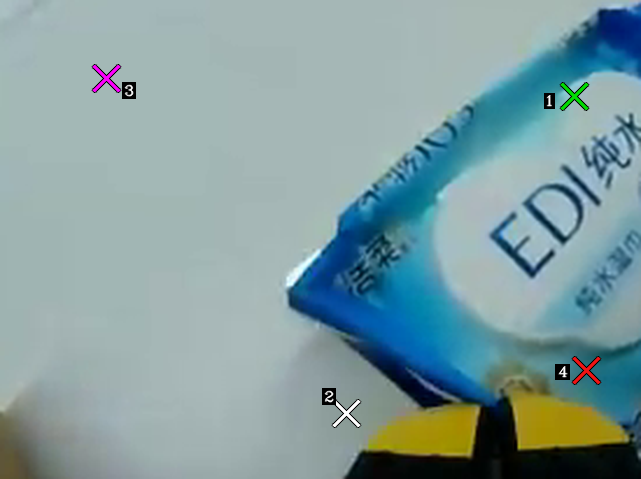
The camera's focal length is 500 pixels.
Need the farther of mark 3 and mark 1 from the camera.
mark 3
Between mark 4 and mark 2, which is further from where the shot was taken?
mark 2
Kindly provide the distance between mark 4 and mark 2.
77 millimeters
